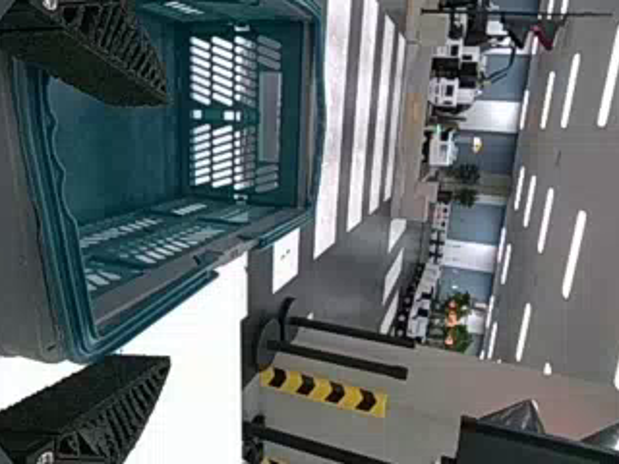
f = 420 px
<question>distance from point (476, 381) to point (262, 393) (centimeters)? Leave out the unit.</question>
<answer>138.3</answer>
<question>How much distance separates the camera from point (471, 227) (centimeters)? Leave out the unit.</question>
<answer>1298.4</answer>
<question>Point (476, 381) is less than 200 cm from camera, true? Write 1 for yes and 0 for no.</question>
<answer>0</answer>
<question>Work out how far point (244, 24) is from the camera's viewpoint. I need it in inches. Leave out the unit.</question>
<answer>16.9</answer>
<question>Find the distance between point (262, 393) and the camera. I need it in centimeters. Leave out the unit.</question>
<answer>267.1</answer>
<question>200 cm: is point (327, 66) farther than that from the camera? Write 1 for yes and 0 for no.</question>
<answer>1</answer>
